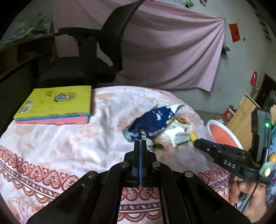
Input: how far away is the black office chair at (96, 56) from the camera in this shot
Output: The black office chair at (96, 56) sits about 338 mm away.
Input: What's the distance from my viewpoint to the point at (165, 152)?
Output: About 173 mm.
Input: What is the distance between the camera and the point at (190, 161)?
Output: Depth: 161 mm.
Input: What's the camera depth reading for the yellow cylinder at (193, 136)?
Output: Looks like 200 mm.
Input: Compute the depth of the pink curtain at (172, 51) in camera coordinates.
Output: 866 mm or so.
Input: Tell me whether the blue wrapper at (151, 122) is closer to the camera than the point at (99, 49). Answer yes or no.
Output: Yes
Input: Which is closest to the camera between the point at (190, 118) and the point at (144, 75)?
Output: The point at (190, 118) is closest.
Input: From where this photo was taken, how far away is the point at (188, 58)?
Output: 921 mm or so.
